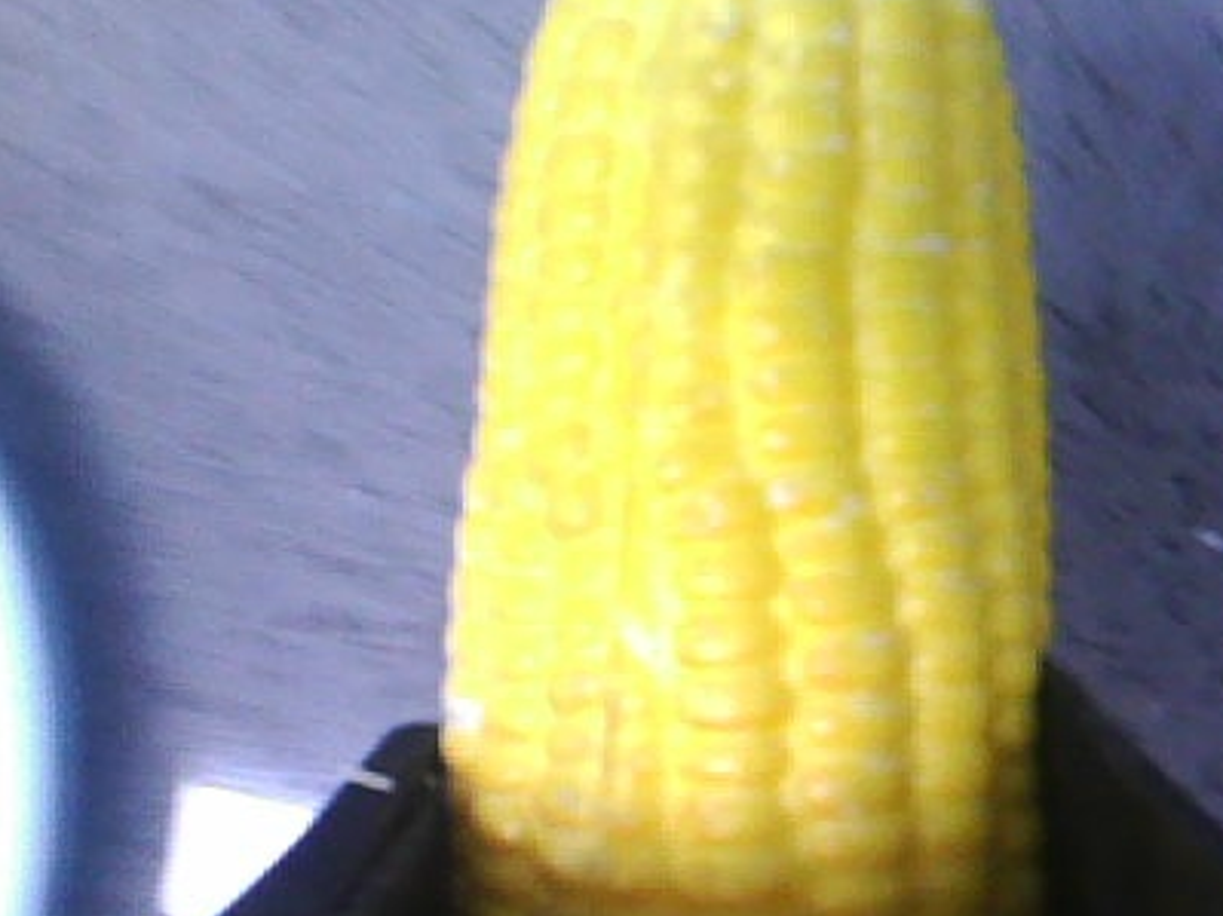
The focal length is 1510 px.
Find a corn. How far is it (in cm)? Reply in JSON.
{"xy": [752, 583], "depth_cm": 9.2}
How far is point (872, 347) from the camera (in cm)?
9.7
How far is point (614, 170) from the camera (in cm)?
10.2
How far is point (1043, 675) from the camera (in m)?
0.107
